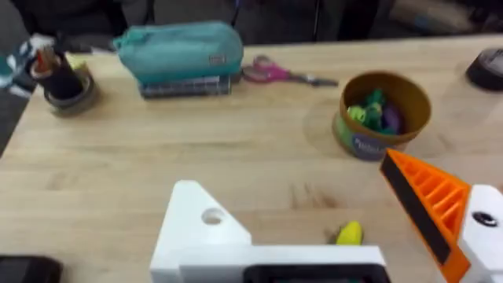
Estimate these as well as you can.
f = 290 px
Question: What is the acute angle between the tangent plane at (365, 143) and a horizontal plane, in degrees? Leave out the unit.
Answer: 83

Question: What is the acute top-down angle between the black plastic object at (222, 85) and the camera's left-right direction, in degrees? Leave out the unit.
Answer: 3

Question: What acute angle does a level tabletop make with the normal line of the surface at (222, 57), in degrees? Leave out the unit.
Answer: 15

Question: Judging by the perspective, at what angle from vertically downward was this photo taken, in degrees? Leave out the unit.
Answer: 32

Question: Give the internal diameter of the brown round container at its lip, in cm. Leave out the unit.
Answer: 13

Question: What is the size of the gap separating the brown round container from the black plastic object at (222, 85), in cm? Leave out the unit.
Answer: 21

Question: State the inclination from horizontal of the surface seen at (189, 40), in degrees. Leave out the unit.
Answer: 45

